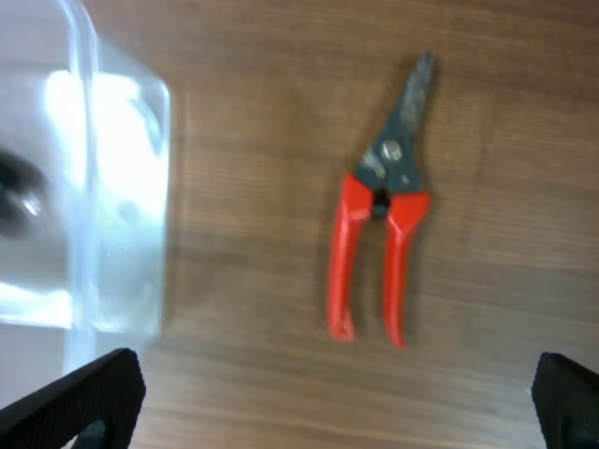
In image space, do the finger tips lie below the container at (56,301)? yes
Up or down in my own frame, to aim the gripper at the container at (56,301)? down
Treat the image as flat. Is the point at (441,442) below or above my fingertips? below
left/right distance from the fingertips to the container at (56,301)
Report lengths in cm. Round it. left: 18 cm
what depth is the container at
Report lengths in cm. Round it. approx. 26 cm
